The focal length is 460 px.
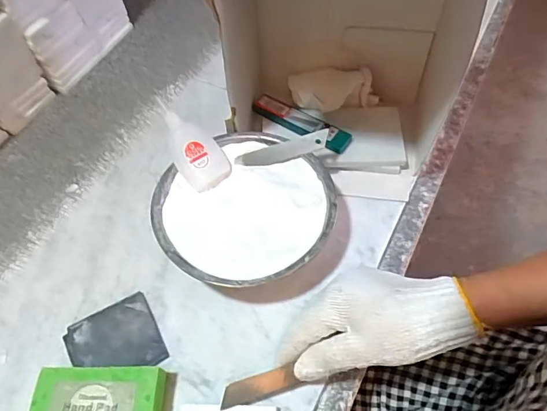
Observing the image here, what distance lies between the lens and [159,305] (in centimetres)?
41.8

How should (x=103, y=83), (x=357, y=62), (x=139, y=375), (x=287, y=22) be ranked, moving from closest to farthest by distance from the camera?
(x=139, y=375), (x=287, y=22), (x=357, y=62), (x=103, y=83)

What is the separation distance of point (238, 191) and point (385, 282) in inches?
6.71

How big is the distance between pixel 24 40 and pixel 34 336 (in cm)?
35.0

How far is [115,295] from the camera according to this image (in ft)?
1.40

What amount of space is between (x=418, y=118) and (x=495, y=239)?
0.88 m

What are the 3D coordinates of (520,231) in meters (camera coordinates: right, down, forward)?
(0.702, 0.073, 1.300)

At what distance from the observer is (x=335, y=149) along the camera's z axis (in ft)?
1.57

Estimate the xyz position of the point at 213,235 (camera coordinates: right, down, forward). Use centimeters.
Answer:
(-5.4, 2.7, 41.4)

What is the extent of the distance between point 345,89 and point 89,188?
0.991ft

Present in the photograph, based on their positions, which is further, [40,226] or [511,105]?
[511,105]

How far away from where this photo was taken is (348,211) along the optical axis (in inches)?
18.18

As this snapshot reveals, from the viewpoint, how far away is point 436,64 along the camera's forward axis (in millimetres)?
486

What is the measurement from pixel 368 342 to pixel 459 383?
14.2 centimetres

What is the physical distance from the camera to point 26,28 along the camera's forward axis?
53.6 cm

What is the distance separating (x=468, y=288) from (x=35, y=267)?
0.39 meters

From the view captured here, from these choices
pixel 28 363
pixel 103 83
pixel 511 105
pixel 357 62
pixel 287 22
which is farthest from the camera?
pixel 511 105

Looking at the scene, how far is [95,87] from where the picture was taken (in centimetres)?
60.6

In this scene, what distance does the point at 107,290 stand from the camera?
0.43 metres

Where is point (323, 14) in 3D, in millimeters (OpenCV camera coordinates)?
(50, -189, 453)

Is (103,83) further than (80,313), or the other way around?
(103,83)

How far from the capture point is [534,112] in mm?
1607

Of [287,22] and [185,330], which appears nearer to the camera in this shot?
[185,330]
